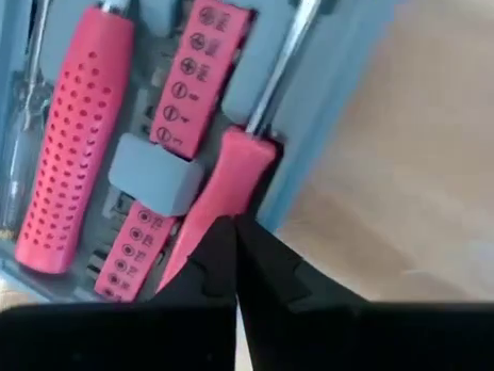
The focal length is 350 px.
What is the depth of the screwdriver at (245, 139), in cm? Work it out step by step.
Real span ≈ 1.5 cm
Edge pixels: (228, 130), (274, 156)
Span in the image = √((274 - 228)² + (156 - 130)²) = 53 px
Depth = focal length × real span / span in the image = 350 × 1.5 / 53 = 9.9 cm
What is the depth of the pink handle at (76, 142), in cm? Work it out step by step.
Real span ≈ 1.9 cm
Edge pixels: (46, 133), (104, 151)
Span in the image = √((104 - 46)² + (151 - 133)²) = 61 px
Depth = focal length × real span / span in the image = 350 × 1.9 / 61 = 10.9 cm
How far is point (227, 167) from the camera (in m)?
0.101
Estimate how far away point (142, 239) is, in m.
0.117
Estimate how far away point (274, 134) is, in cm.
10.0
